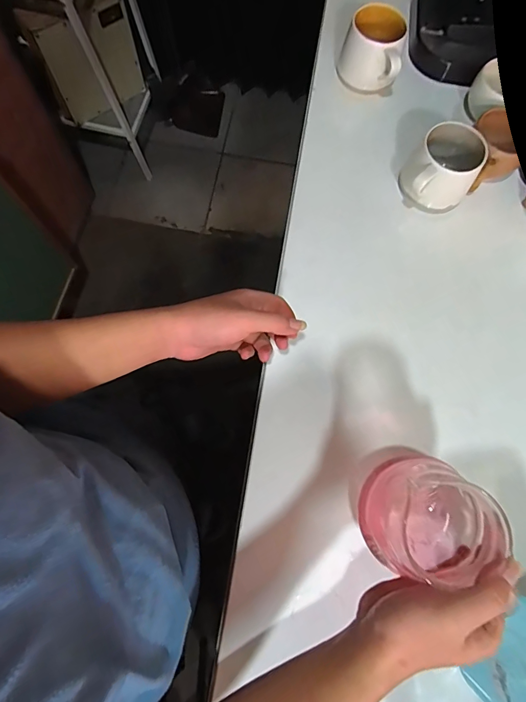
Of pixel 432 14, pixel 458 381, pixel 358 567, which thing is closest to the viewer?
pixel 358 567

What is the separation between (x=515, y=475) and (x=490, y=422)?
64 mm

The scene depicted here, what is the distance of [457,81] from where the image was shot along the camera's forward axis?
24.10 inches

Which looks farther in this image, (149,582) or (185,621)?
(185,621)

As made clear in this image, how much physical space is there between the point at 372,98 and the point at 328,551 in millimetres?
622

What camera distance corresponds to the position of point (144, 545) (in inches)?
11.65

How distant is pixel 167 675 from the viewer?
11.57 inches

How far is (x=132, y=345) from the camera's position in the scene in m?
0.353

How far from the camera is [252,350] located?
1.432ft

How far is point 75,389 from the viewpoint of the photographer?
0.359 m

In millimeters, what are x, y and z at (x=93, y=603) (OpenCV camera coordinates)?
(-99, 148, 229)

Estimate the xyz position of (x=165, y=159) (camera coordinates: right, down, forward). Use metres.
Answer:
(-0.422, -0.828, 1.685)

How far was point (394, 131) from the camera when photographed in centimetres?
56.6

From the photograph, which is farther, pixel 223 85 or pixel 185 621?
pixel 223 85

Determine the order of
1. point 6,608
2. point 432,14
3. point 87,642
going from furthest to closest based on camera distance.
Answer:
point 432,14 → point 87,642 → point 6,608

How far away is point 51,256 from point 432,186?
865 millimetres

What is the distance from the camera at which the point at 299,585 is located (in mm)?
406

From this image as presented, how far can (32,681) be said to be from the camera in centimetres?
17.1

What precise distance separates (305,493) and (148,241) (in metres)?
1.399

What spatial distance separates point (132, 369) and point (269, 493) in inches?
8.00

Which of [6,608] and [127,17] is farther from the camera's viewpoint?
[127,17]

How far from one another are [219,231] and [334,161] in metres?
1.102

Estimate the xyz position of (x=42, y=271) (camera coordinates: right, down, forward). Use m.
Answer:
(-0.535, -0.194, 0.946)
